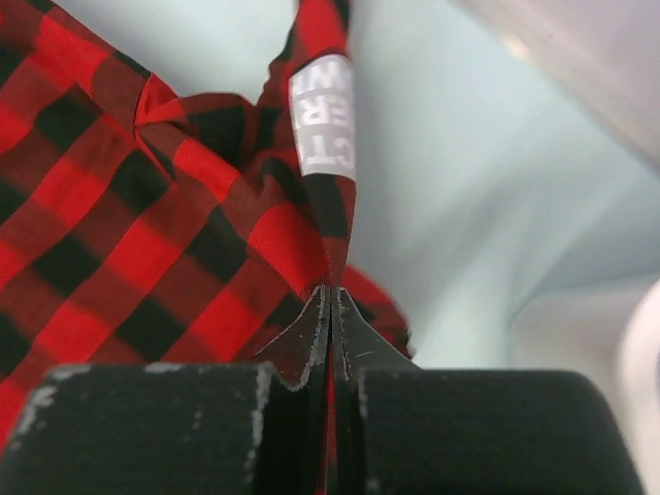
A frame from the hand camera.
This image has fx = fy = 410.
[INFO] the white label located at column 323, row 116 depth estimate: 231 mm
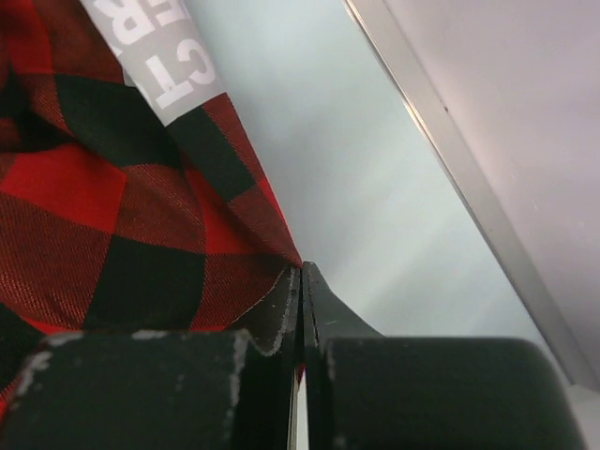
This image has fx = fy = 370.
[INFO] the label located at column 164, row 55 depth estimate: 142 mm
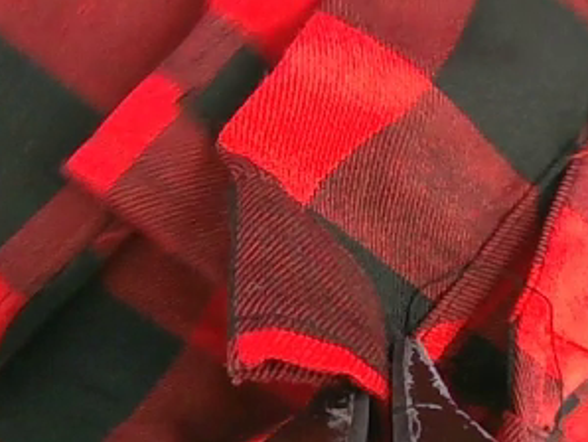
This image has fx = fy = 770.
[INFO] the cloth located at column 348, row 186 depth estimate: 149 mm
